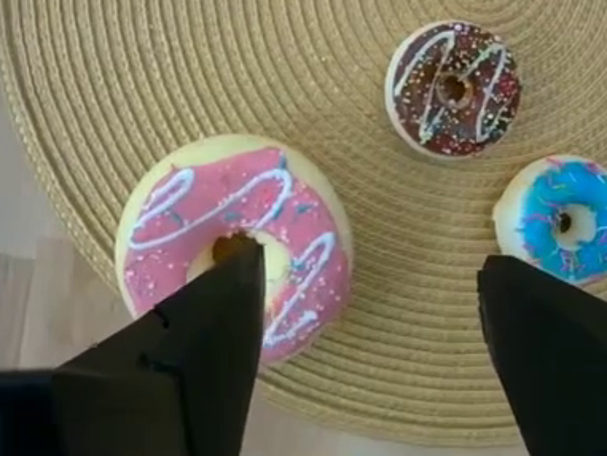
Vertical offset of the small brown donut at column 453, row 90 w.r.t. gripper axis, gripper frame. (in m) 0.023 up
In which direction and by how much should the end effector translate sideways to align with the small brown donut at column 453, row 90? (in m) 0.033 to the right
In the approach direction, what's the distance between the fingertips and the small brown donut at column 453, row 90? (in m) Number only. 0.085
